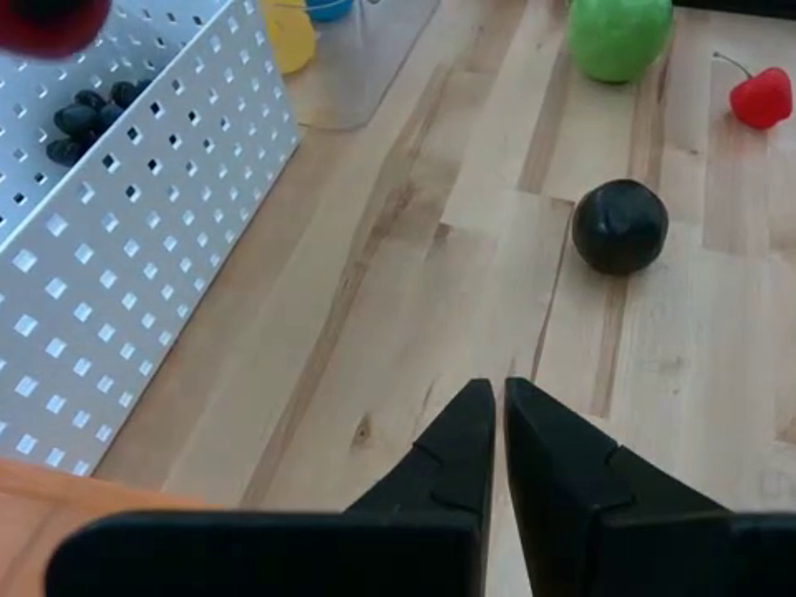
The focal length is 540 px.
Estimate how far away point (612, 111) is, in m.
0.43
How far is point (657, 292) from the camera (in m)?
0.34
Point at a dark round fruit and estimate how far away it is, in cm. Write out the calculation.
Pixel: (619, 214)
Edges: (586, 261), (653, 194)
Size in the image = sqrt((653 - 586)^2 + (261 - 194)^2) = 95 px
Physical size: about 5.5 cm
Depth = focal length * physical size / size in the image = 540 * 5.5 / 95 = 31.3 cm
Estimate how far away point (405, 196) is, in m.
0.39
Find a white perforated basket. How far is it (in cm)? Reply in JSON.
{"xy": [70, 257], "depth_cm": 23.9}
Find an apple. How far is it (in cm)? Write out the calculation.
Pixel: (616, 27)
Edges: (567, 41), (665, 41)
Size in the image = 665 - 567 = 98 px
Physical size: about 7.5 cm
Depth = focal length * physical size / size in the image = 540 * 7.5 / 98 = 41.3 cm
